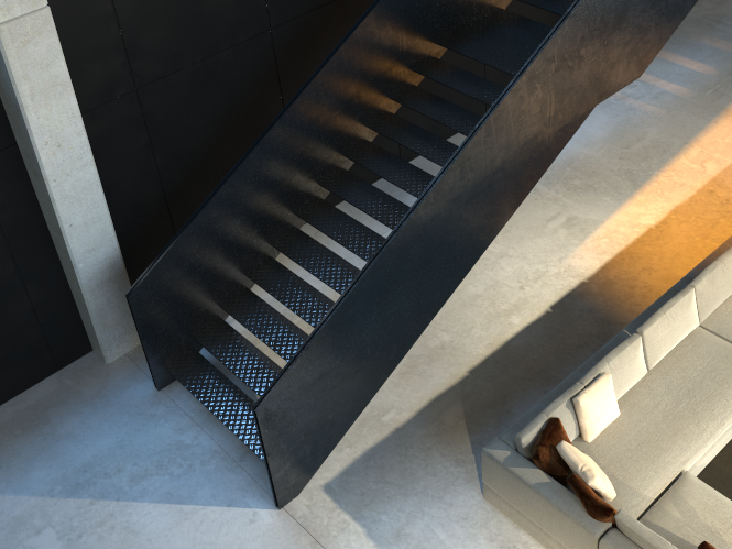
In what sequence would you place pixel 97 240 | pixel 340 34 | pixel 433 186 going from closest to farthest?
pixel 433 186 < pixel 97 240 < pixel 340 34

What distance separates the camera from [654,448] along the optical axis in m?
7.09

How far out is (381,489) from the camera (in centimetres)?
757

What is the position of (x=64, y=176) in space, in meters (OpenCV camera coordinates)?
(-2.33, -0.77, 7.56)

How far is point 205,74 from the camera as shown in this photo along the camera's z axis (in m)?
8.42

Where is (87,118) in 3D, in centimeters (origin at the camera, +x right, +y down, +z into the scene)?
(-226, -127, 786)

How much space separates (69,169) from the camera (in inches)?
298

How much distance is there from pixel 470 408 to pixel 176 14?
13.4 feet

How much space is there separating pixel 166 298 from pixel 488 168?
2.88m

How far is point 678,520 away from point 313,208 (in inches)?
159

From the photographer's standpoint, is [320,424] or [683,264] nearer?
[320,424]

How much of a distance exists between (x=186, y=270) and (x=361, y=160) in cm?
184

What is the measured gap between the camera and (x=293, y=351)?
318 inches

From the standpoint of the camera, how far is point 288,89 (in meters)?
9.15

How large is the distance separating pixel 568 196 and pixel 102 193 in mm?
4799

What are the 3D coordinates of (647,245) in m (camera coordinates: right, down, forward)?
(2.76, -0.28, 9.37)

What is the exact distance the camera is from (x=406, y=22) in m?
8.53

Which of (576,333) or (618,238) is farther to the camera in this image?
(618,238)

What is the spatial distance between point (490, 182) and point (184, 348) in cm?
307

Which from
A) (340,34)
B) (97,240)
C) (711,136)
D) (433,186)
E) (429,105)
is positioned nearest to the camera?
(433,186)

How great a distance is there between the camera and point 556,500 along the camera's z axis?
21.7ft

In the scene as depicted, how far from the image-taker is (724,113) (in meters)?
11.0
